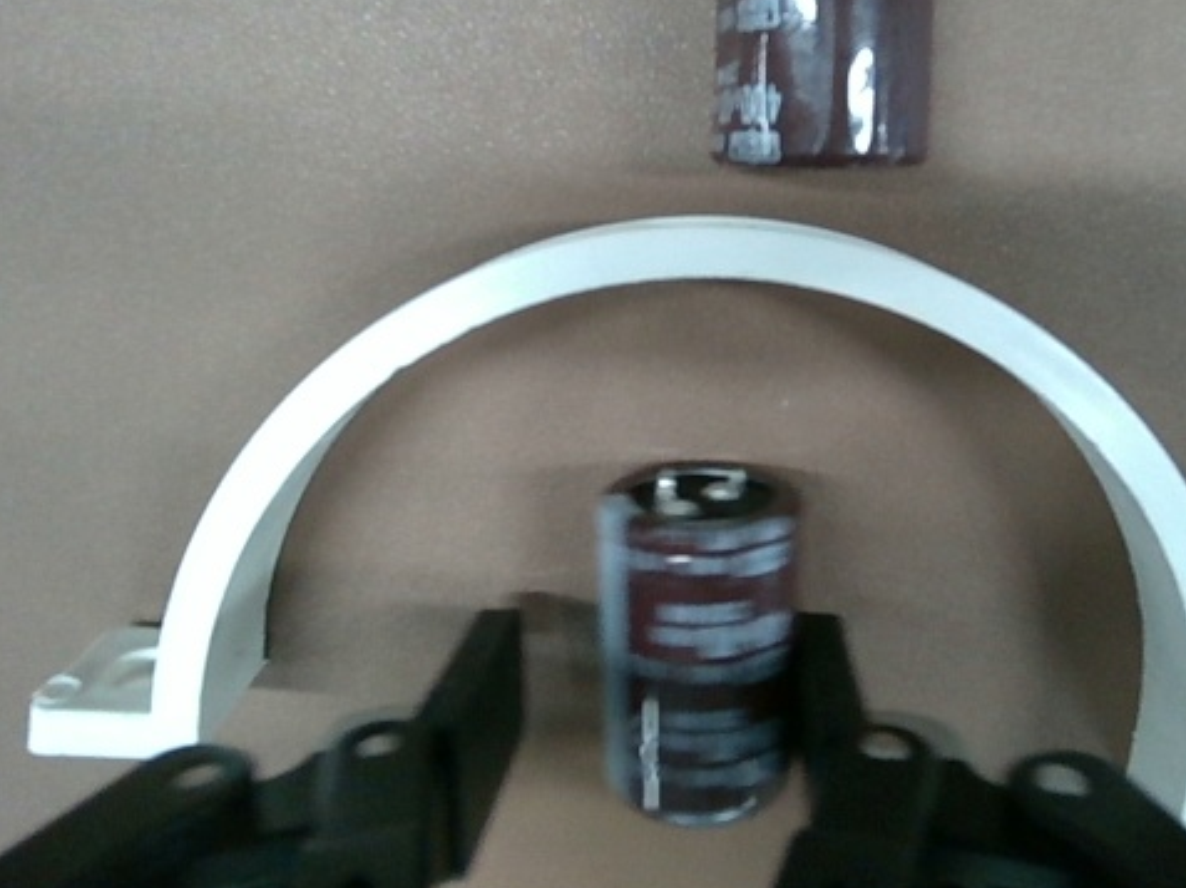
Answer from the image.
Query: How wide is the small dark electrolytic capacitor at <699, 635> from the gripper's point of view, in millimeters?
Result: 28mm
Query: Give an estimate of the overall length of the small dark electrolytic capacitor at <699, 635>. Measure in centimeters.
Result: 5.2cm
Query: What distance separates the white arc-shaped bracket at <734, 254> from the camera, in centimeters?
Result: 12.6cm
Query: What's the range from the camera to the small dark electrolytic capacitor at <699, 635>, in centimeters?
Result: 13.2cm
